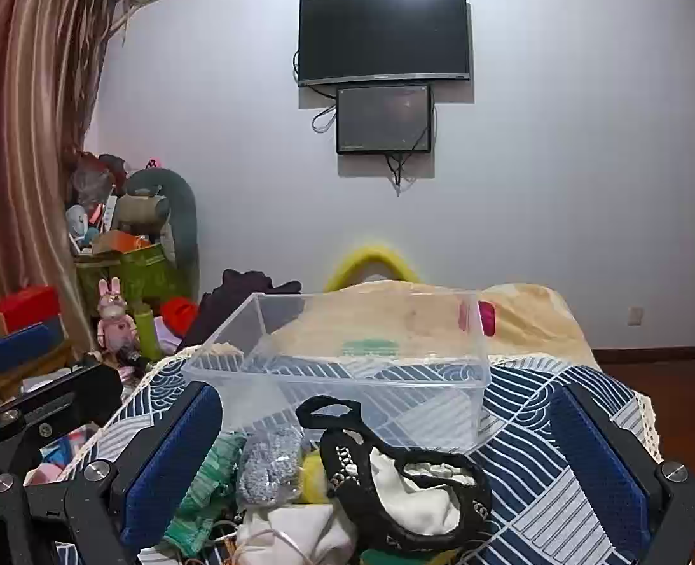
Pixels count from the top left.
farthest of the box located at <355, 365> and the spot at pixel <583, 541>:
the box located at <355, 365>
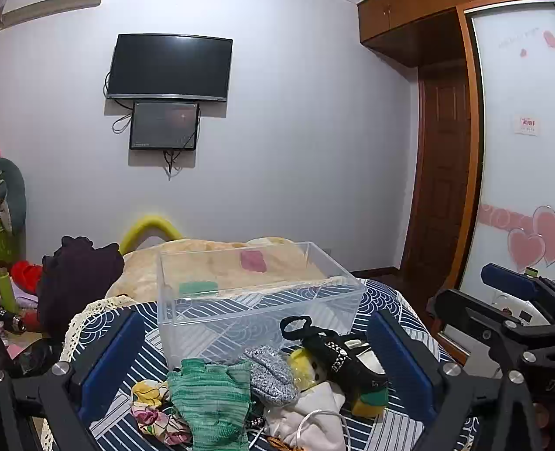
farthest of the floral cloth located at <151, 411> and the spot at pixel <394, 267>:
the spot at pixel <394, 267>
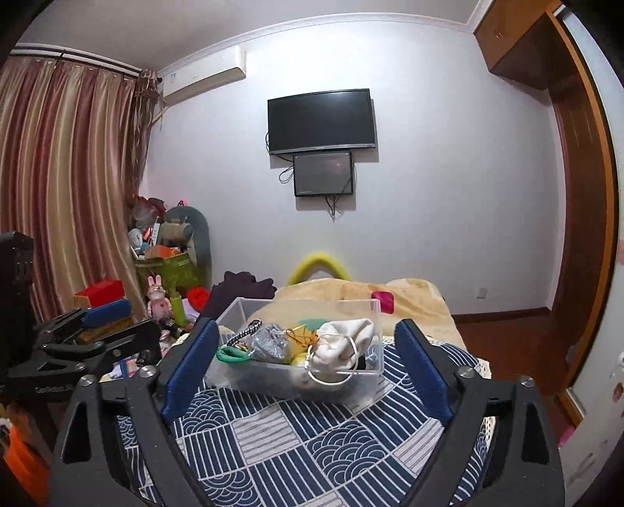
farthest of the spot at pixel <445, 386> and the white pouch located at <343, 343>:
the white pouch located at <343, 343>
